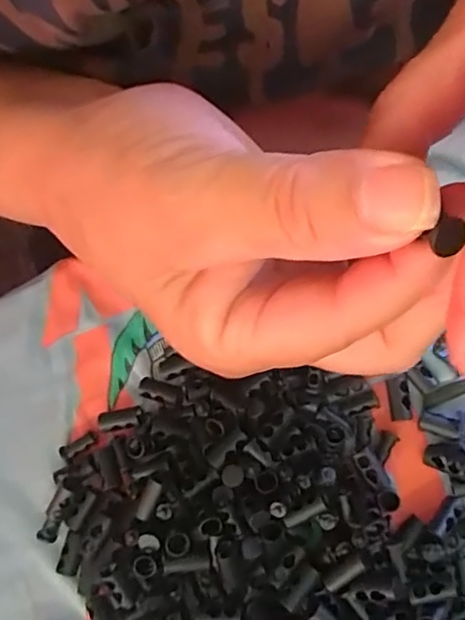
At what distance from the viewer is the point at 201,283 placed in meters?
0.150

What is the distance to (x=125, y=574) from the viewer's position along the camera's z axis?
23.5 cm

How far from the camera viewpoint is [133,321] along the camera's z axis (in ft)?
0.899

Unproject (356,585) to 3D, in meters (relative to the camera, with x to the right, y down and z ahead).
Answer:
(0.047, 0.105, 0.212)

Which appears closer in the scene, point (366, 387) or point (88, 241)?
point (88, 241)

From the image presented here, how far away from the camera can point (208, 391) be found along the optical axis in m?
0.245

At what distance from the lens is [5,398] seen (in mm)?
279

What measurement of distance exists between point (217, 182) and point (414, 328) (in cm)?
6.2

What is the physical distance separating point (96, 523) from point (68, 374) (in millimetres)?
69

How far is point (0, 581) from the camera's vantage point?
10.29 inches

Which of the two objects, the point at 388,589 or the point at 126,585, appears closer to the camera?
the point at 388,589

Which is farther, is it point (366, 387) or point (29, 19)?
point (366, 387)

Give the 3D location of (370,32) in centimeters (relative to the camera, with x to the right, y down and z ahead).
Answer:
(4.5, -8.8, 19.4)

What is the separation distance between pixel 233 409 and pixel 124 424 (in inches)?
2.08

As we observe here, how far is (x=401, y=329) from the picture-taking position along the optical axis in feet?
0.498

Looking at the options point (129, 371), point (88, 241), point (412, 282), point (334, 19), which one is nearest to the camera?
point (412, 282)

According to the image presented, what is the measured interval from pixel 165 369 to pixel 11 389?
76mm

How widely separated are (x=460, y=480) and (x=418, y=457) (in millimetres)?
20

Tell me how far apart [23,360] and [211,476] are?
0.348ft

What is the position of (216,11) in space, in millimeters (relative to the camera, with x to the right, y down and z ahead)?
(-5, -102, 216)

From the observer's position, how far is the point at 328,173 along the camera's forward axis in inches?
4.97

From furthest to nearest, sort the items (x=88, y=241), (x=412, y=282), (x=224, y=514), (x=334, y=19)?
(x=224, y=514) > (x=334, y=19) > (x=88, y=241) > (x=412, y=282)

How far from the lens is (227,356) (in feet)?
0.506
